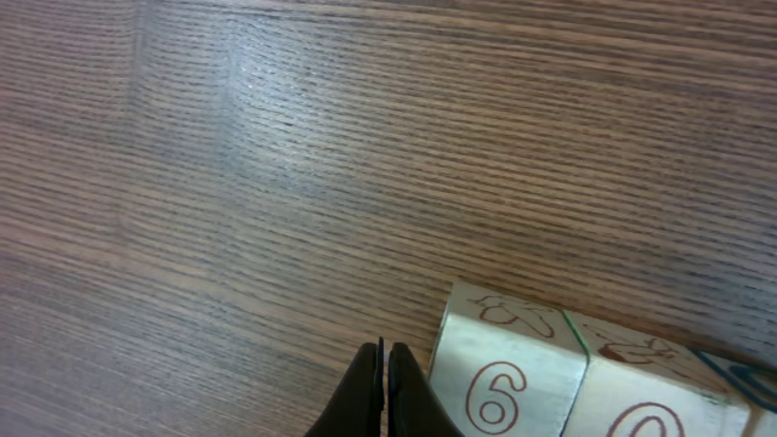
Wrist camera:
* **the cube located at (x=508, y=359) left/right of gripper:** right
